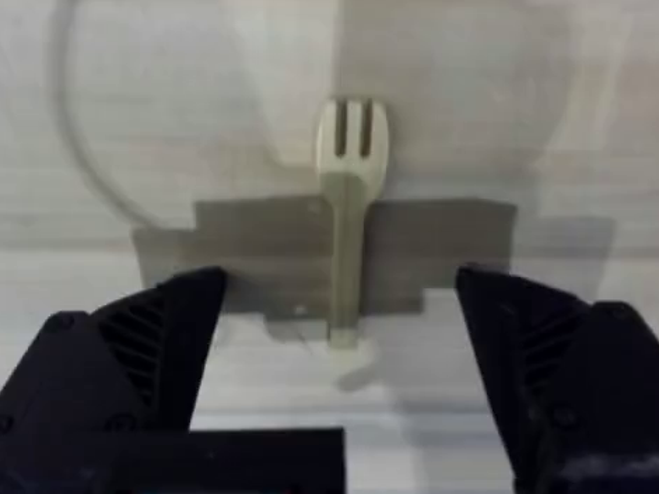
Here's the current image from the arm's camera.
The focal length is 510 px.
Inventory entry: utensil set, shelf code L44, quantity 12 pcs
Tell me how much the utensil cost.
Can't tell from the photo.
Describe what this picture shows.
A small pale toy-like fork lies on a light, wood-grained surface between the two black jaws of a gripper, which cast shadows around it.
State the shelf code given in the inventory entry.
L44
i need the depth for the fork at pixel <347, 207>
Maybe 18.9 centimeters.
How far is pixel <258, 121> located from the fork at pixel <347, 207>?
Roughly 4.4 centimeters in a straight line.
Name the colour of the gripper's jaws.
The gripper's jaws are black.
